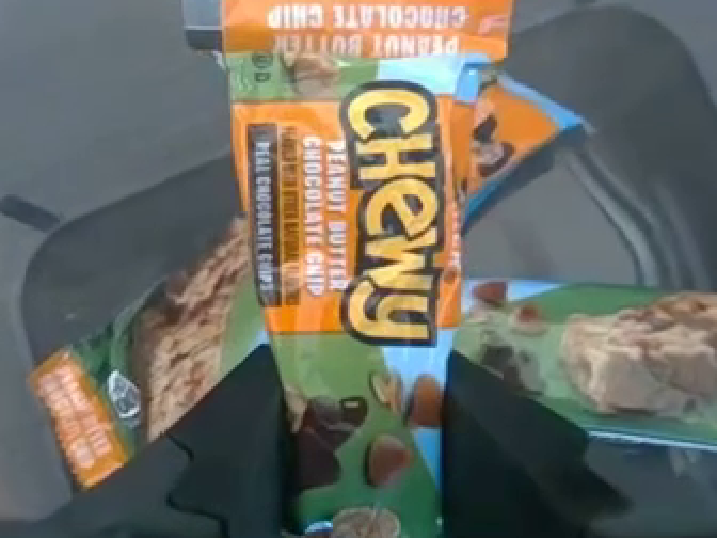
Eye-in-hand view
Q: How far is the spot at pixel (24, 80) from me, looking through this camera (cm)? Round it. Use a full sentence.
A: Along the camera's viewing axis, the spot at pixel (24, 80) is 19 cm out.
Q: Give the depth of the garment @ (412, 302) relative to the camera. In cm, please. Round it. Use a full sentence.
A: The camera can't see the garment from here.
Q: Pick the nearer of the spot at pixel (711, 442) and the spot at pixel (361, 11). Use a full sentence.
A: In this photo, of the spot at pixel (711, 442) and the spot at pixel (361, 11), the one closer to the camera is the spot at pixel (361, 11).
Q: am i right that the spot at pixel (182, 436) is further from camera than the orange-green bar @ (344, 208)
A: no
